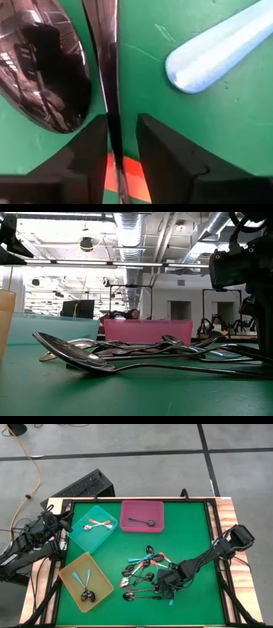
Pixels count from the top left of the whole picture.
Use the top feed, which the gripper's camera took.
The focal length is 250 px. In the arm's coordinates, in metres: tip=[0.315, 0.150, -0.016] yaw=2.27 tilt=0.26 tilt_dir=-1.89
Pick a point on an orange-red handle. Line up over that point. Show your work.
Orange-red handle: pixel (137, 180)
Spot straight below the gripper: (125, 124)
Error right in the picture ≈ 0.006 m
Error up in the picture ≈ -0.019 m
Picture right, in the arm's axes = (cos(yaw), sin(yaw)) = (cos(2.27), sin(2.27)) = (-0.644, 0.765)
Picture up, in the arm's axes = (-sin(yaw), cos(yaw)) = (-0.765, -0.644)
Move = error right × picture right + error up × picture up = 0.006 × (-0.644, 0.765) + (-0.019) × (-0.765, -0.644) = (0.011, 0.017) m
Goal = tip + move = (0.315, 0.150) + (0.011, 0.017) = (0.326, 0.167) m
Distance to move = √(0.011² + 0.017²) = 0.02025 m
Lined up before the move (within 0.02 m)? 0.02025 ≥ 0.02, so no
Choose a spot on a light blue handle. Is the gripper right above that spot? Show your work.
Light blue handle: pixel (244, 28)
Spot straight below the gripper: (125, 124)
Error right in the picture ≈ 0.042 m
Error up in the picture ≈ 0.041 m
Picture right, in the arm's axes = (cos(yaw), sin(yaw)) = (cos(2.27), sin(2.27)) = (-0.644, 0.765)
Picture up, in the arm's axes = (-sin(yaw), cos(yaw)) = (-0.765, -0.644)
Move = error right × picture right + error up × picture up = 0.042 × (-0.644, 0.765) + 0.041 × (-0.765, -0.644) = (-0.058, 0.006) m
Goal = tip + move = (0.315, 0.150) + (-0.058, 0.006) = (0.257, 0.156) m
Distance to move = √((-0.058)² + 0.006²) = 0.058 m
Lined up (within 0.02 m)? 0.058 ≥ 0.02, so no
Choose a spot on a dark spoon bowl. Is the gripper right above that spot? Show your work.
Dark spoon bowl: pixel (31, 59)
Spot straight below the gripper: (125, 124)
Error right in the picture ≈ -0.028 m
Error up in the picture ≈ 0.030 m
Picture right, in the arm's axes = (cos(yaw), sin(yaw)) = (cos(2.27), sin(2.27)) = (-0.644, 0.765)
Picture up, in the arm's axes = (-sin(yaw), cos(yaw)) = (-0.765, -0.644)
Move = error right × picture right + error up × picture up = -0.028 × (-0.644, 0.765) + 0.030 × (-0.765, -0.644) = (-0.005, -0.041) m
Goal = tip + move = (0.315, 0.150) + (-0.005, -0.041) = (0.310, 0.109) m
Distance to move = √((-0.005)² + (-0.041)²) = 0.041 m
Lined up (within 0.02 m)? 0.041 ≥ 0.02, so no
